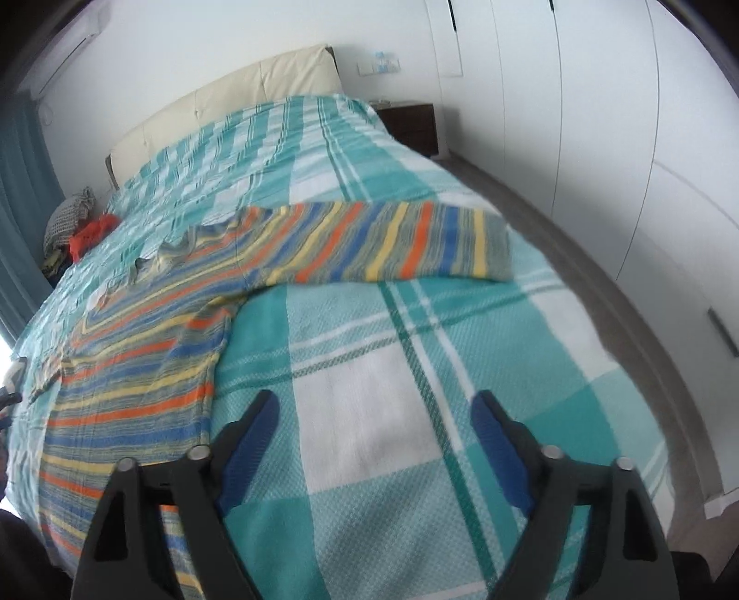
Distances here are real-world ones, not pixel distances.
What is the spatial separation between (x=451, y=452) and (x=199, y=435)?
153mm

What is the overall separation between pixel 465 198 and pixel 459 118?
150.0cm

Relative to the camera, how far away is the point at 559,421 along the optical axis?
0.385ft

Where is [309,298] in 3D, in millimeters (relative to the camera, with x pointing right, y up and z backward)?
(-48, 15, -213)

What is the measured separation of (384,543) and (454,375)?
0.313 ft

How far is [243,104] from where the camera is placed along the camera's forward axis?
1100 millimetres

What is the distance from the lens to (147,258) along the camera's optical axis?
38.2 centimetres

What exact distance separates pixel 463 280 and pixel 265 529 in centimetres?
20.0

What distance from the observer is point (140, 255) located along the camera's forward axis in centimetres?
40.0

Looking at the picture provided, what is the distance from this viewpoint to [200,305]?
0.774 ft

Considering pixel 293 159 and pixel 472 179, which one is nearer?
pixel 293 159

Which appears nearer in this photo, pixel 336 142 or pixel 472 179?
pixel 336 142

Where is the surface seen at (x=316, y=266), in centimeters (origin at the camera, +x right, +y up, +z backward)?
(-4.7, 4.3, -23.3)

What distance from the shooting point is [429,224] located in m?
0.244

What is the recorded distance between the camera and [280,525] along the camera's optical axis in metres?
0.112

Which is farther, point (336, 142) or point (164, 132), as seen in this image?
point (164, 132)

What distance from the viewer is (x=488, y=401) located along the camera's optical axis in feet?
0.320

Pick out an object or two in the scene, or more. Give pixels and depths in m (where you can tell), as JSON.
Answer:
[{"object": "bedside table", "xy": [411, 121], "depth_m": 1.225}, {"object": "wardrobe doors", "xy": [578, 93]}, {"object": "headboard", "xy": [222, 102], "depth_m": 1.061}]
